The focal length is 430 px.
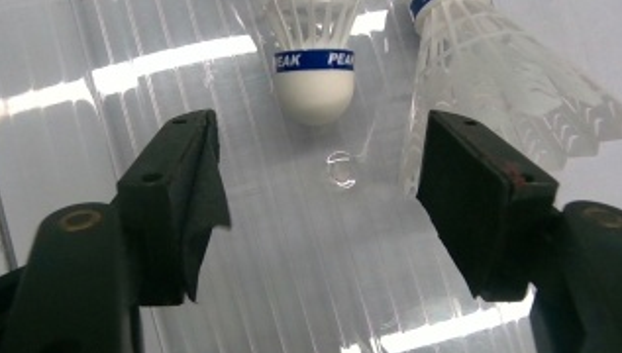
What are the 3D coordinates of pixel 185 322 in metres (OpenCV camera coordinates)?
(-0.043, 0.050, 0.145)

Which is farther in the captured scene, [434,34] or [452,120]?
[434,34]

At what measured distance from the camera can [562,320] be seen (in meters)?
0.07

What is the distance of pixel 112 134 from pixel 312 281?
0.286 feet

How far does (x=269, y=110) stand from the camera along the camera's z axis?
0.15 m

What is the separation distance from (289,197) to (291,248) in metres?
0.02

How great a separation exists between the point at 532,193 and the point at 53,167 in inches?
5.67

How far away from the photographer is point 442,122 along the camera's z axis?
0.329ft

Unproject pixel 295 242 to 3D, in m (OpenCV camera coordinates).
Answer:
(-0.006, 0.023, 0.152)

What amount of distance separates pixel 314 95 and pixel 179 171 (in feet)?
0.19

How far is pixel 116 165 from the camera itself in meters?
0.15

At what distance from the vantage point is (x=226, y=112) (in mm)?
152

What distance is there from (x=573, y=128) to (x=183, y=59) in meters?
0.13

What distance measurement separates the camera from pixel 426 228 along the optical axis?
15.8 cm

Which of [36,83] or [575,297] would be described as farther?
[36,83]

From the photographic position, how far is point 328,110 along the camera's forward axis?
13.2cm

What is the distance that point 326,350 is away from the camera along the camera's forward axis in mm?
150

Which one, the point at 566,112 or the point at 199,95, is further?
the point at 199,95

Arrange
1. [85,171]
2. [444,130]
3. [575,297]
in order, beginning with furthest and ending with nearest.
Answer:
1. [85,171]
2. [444,130]
3. [575,297]

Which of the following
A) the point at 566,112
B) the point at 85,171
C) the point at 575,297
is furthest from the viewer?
the point at 85,171

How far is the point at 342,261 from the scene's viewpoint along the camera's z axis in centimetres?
15.3

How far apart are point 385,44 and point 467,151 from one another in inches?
3.32

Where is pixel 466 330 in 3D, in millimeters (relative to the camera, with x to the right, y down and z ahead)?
(57, 56, 157)
